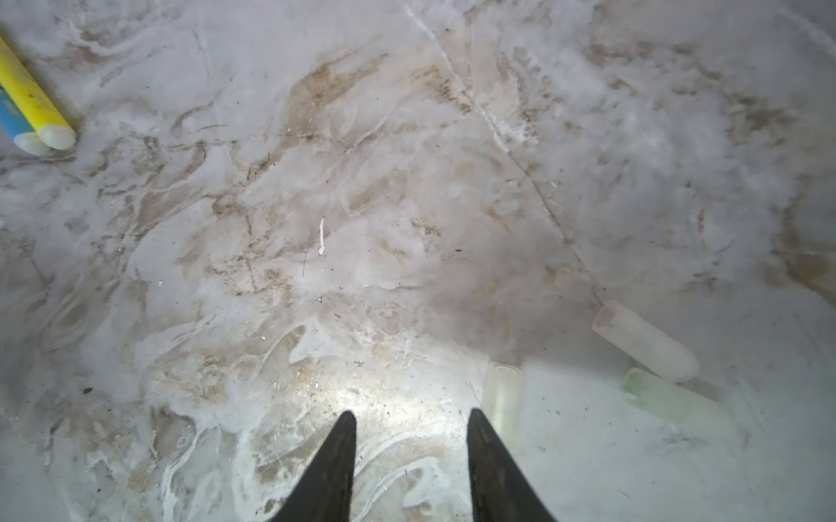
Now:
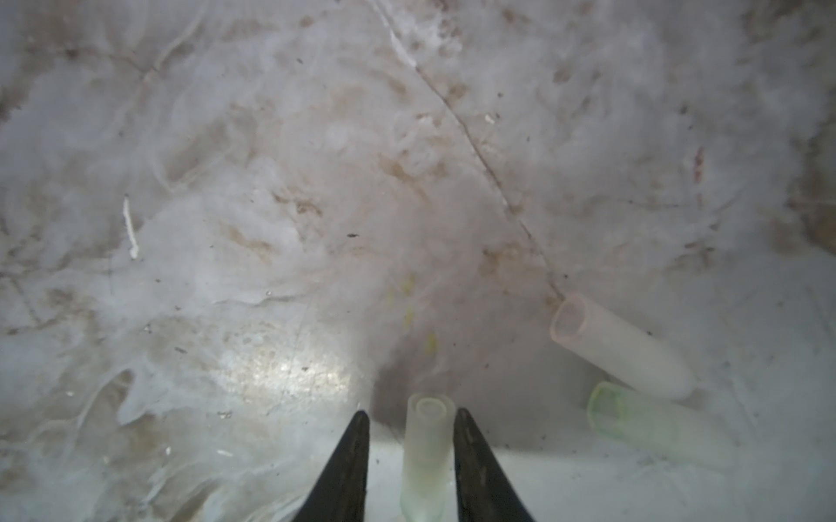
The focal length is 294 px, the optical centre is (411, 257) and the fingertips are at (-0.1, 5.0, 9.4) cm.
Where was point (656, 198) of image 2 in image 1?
[670, 240]
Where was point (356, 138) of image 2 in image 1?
[467, 191]
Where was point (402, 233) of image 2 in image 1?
[491, 251]
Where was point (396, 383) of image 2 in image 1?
[479, 353]
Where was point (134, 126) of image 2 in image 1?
[335, 177]
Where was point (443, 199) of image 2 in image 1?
[520, 231]
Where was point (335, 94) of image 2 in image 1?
[456, 165]
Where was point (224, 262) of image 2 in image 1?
[375, 261]
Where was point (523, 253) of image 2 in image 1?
[573, 271]
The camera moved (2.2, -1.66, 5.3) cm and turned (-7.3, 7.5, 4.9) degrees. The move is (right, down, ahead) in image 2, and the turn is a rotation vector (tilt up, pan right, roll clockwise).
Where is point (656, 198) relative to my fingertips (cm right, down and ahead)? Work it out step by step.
Same point in image 1: (670, 240)
Lens distortion: small
Corrected for the turn = (670, 240) rotated by (7.3, -7.5, -4.9) degrees = (609, 187)
Disparity in x = 609 - 656 = -47 px
Pixels from centre = 609 - 411 = 198 px
Depth = (focal length * move right - pixels from centre * move ahead) / disparity = (294 * 2.2 - 198 * 5.3) / (-47) = (646.8 - 1049.4) / (-47) = -402.6 / (-47) = 8.6 cm
Right of the camera = (x - centre x) * depth / focal length = (656 - 411) * 8.6 / 294 = 7.2 cm
Down from the camera = (y - centre y) * depth / focal length = (198 - 257) * 8.6 / 294 = -1.7 cm
Offset = (right, down, depth) - fingertips = (7.2, -1.7, 8.6) - (-0.1, 5.0, 9.4) = (7.3, -6.7, -0.8) cm
Between the fingers? no
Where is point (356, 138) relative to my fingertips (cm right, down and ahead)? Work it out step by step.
Same point in image 1: (467, 191)
Lens distortion: small
Corrected for the turn = (467, 191) rotated by (7.3, -7.5, -4.9) degrees = (422, 149)
Disparity in x = 422 - 356 = 66 px
Pixels from centre = 422 - 411 = 11 px
Depth = (focal length * move right - pixels from centre * move ahead) / disparity = (294 * 2.2 - 11 * 5.3) / 66 = (646.8 - 58.3) / 66 = 588.5 / 66 = 8.9 cm
Right of the camera ≈ -1.7 cm
Down from the camera ≈ -3.4 cm
Offset = (right, down, depth) - fingertips = (-1.7, -3.4, 8.9) - (-0.1, 5.0, 9.4) = (-1.6, -8.4, -0.5) cm
Between the fingers? no
